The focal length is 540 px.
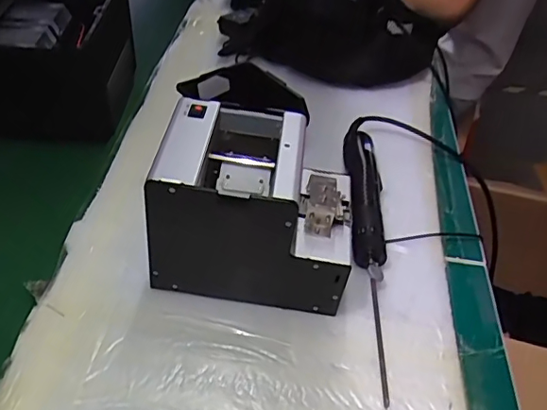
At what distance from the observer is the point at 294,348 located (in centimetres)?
48.3

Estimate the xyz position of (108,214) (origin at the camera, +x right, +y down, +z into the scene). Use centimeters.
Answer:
(-18.0, 1.1, 57.4)

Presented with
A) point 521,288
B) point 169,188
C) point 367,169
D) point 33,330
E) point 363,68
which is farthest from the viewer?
point 521,288

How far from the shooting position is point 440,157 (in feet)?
2.360

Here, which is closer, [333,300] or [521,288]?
[333,300]

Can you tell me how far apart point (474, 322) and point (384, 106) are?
404mm

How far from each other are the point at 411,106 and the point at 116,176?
463 mm

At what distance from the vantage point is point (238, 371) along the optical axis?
0.460 m

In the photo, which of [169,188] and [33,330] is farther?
[33,330]

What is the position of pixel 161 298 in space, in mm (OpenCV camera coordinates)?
(-107, 88, 505)

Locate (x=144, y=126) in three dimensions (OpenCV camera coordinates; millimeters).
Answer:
(-163, -99, 668)

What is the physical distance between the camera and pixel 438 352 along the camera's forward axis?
495 mm

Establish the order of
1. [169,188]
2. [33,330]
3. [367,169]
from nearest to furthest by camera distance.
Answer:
1. [169,188]
2. [33,330]
3. [367,169]

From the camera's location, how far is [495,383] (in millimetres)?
488

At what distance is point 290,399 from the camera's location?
0.448 m

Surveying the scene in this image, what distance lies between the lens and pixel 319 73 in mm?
820

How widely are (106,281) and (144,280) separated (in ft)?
0.122

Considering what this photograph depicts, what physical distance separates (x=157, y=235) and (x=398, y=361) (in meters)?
0.242

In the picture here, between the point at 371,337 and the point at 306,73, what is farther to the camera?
the point at 306,73

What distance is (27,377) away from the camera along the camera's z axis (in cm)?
43.5

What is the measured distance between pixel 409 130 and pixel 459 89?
0.579 m

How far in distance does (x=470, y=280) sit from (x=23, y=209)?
0.523 metres

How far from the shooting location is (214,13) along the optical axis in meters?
0.915
